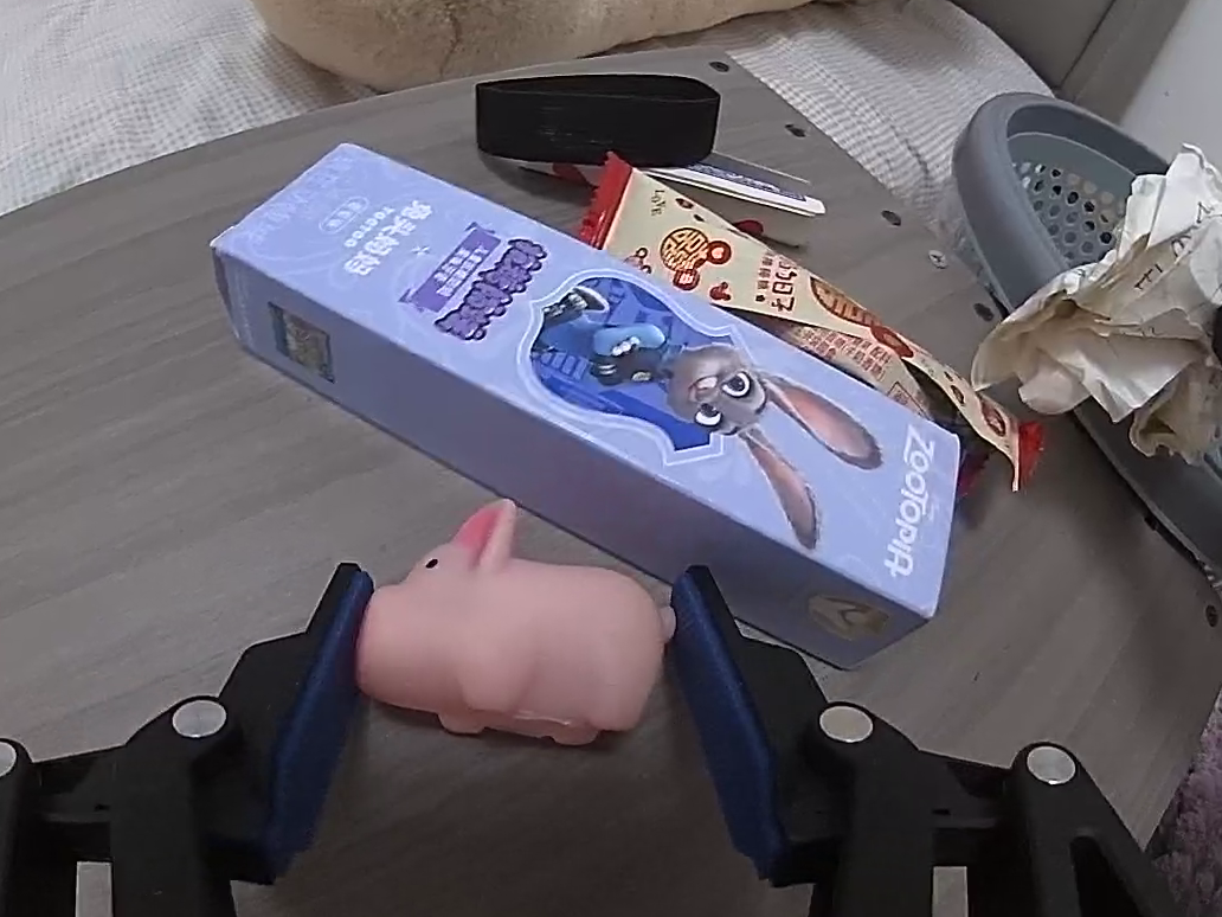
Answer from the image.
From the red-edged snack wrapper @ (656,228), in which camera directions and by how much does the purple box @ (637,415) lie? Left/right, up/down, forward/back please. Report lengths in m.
0.013 left, 0.044 down, 0.048 back
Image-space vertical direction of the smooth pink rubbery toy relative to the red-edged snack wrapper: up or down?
down
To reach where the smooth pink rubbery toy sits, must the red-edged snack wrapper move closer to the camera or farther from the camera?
closer
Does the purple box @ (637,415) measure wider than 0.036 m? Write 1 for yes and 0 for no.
1
